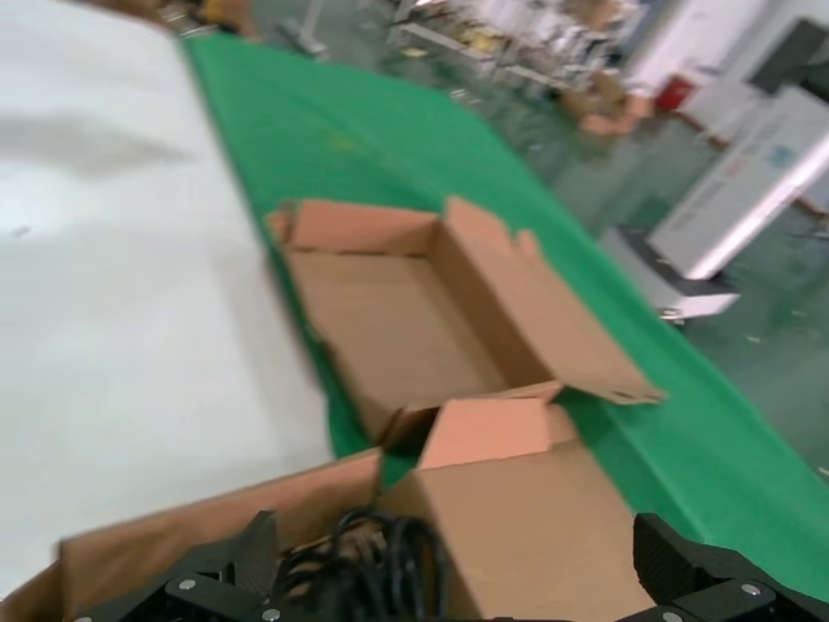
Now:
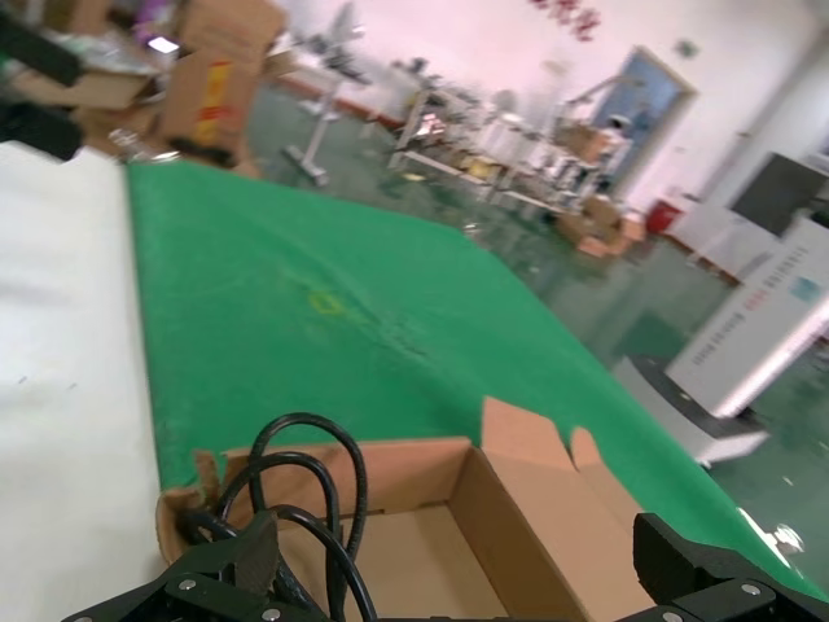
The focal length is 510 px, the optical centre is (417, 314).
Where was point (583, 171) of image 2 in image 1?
[592, 42]
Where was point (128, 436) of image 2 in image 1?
[234, 205]
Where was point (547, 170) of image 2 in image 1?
[554, 42]
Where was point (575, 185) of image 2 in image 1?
[584, 59]
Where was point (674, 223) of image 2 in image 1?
[687, 100]
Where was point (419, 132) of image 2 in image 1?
[418, 2]
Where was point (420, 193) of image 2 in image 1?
[420, 70]
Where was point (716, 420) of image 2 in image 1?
[690, 281]
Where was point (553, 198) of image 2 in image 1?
[559, 73]
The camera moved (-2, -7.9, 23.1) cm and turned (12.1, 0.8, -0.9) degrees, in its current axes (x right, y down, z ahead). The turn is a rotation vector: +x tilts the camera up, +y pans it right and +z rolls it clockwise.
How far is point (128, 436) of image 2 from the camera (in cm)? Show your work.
Same point in image 1: (234, 205)
Lens distortion: small
Corrected for the turn = (234, 205) rotated by (-12.1, -0.8, 0.9) degrees = (231, 311)
Parallax in y = 311 - 436 = -125 px
Pixels from centre = 311 - 314 = -3 px
Depth = (focal length × move down - pixels from centre × move ahead) / parallax = (510 × (-7.9) - (-3) × 23.1) / (-125) = (-4029 - (-69.3)) / (-125) = -3959.7 / (-125) = 31.7 cm
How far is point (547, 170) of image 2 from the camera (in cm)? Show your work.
Same point in image 1: (554, 42)
Lens distortion: small
Corrected for the turn = (554, 42) rotated by (-12.1, -0.8, 0.9) degrees = (539, 171)
Parallax in x = 539 - 547 = -8 px, too small to triangulate
Estimated depth ≈ 557.8 cm
